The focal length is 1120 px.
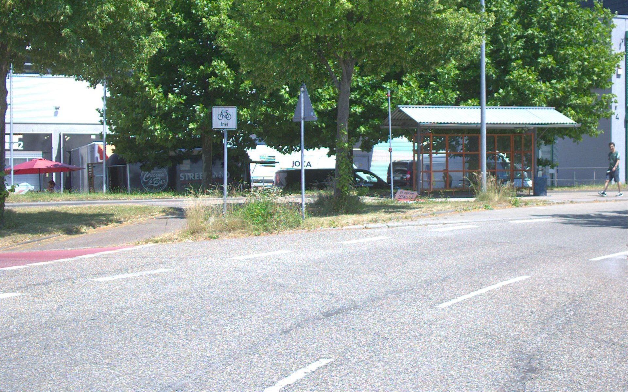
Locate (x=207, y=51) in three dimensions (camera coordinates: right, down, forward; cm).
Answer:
(-309, -414, 3312)

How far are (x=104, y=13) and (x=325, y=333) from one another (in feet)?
40.1

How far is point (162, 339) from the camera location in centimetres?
959

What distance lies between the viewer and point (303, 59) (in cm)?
2492

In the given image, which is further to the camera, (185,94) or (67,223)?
(185,94)

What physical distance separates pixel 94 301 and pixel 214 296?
52.7 inches

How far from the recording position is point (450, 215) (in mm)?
26009

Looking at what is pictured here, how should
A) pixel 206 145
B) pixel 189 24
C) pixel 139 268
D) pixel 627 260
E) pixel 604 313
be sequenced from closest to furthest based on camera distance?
pixel 604 313
pixel 139 268
pixel 627 260
pixel 189 24
pixel 206 145

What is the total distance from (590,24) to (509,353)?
3030cm

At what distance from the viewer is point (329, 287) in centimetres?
1343

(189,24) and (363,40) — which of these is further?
(189,24)

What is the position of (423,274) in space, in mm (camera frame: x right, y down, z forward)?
(1484, 1093, 14917)

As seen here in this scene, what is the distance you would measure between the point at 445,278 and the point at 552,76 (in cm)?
2448

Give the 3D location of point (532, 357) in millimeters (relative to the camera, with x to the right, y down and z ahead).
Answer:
(1801, 1350, 9162)

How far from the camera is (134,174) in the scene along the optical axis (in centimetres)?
3822

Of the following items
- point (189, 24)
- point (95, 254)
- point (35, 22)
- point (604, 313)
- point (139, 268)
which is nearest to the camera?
point (604, 313)

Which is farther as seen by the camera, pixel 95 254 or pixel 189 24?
pixel 189 24

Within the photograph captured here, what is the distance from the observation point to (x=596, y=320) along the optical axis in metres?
11.2

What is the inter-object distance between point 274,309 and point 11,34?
40.8 feet

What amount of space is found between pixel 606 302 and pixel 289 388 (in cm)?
594

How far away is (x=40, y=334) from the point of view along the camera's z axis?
9.80 m

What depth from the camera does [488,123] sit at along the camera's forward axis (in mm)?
33068

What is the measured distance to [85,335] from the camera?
983 centimetres
